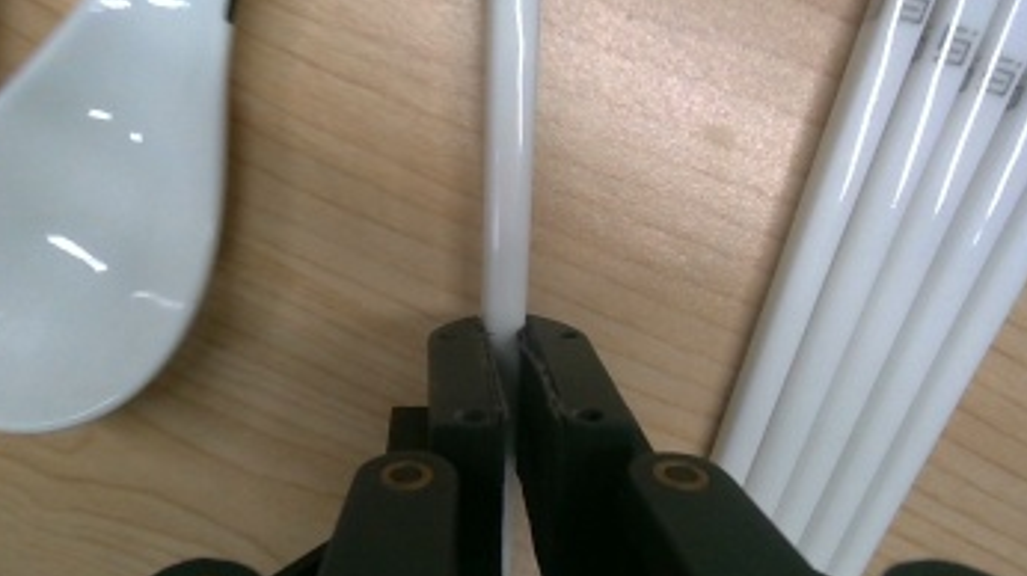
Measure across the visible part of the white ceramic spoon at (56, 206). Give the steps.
Physical span ≈ 5.9 cm
Edge pixels: (46, 428), (65, 22)
Apparent span = √((65 − 46)² + (428 − 22)²) = 406 px
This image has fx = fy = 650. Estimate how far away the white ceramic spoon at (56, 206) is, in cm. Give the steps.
Depth = focal length × physical span / apparent span = 650 × 5.9 / 406 = 9.4 cm
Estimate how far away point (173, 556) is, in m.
0.12
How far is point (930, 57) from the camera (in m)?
0.09
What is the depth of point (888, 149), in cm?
9.8
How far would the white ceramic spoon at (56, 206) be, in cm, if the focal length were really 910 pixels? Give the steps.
Depth = focal length × physical span / apparent span = 910 × 5.9 / 406 = 13.2 cm
